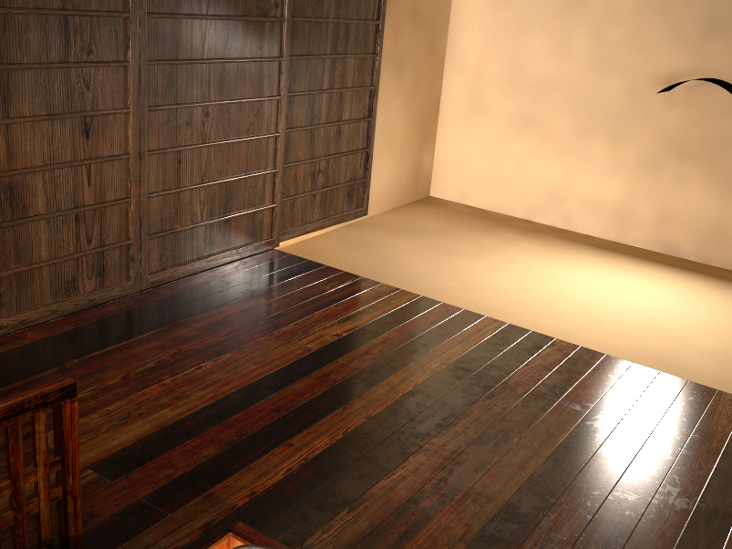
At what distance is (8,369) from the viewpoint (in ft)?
9.62

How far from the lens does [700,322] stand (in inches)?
159

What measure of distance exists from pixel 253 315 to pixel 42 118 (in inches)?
45.6

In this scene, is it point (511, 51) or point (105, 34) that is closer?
point (105, 34)

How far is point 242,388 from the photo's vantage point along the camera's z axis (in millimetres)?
2935

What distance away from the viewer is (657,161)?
494 cm

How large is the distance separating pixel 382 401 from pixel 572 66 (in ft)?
10.1

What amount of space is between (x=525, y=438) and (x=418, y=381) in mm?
504

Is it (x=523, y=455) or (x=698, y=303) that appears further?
(x=698, y=303)

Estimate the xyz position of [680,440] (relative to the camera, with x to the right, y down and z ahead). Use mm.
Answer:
(1118, 588, 2833)

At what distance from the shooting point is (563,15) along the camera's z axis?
199 inches

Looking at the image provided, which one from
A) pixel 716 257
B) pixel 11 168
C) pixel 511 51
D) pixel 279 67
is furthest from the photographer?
pixel 511 51

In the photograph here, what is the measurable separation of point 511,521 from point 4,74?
230cm

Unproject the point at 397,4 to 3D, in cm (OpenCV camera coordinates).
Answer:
(20, -166, 494)

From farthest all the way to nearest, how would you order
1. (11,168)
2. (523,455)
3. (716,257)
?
(716,257)
(11,168)
(523,455)

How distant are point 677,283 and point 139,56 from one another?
3.12 m

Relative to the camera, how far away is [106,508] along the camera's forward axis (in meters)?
2.25

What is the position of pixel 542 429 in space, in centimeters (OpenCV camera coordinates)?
(62, 54, 283)

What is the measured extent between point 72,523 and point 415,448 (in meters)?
1.09

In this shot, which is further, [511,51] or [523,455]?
[511,51]

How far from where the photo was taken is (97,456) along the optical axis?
8.12 ft

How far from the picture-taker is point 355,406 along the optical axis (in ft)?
9.45

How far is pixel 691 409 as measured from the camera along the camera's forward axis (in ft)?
10.0
